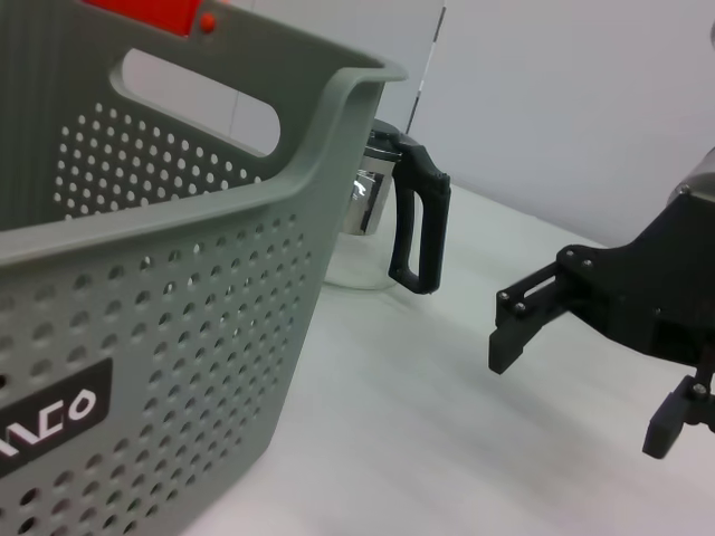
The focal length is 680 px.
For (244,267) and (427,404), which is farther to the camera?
(427,404)

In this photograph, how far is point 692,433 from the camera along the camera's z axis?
0.459 m

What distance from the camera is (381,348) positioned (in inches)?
17.83

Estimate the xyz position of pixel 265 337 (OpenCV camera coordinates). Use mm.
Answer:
(-33, 25, 263)

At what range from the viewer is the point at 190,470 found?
0.827 ft

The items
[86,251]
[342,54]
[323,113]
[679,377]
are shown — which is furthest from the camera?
[679,377]

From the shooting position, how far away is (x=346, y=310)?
0.488 m

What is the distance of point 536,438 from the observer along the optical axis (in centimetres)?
40.6

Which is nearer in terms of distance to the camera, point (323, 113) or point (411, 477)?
point (323, 113)

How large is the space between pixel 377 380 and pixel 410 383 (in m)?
0.023

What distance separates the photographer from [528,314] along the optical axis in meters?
0.352

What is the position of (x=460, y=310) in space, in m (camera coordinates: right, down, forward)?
(0.088, 0.031, 0.538)

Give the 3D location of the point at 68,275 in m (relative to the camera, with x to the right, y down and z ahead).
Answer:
(-0.064, 0.001, 0.156)

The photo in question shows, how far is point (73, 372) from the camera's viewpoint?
6.79 inches

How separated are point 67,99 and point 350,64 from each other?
17.9 centimetres

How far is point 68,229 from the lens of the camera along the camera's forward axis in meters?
0.151

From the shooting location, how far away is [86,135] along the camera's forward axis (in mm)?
380

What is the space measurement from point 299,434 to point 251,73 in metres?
0.182

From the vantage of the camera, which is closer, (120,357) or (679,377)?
(120,357)

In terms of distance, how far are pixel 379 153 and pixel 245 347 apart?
0.268m

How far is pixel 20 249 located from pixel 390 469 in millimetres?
249

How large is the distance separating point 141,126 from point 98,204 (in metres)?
0.056

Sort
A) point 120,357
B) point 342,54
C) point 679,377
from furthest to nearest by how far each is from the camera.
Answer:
1. point 679,377
2. point 342,54
3. point 120,357
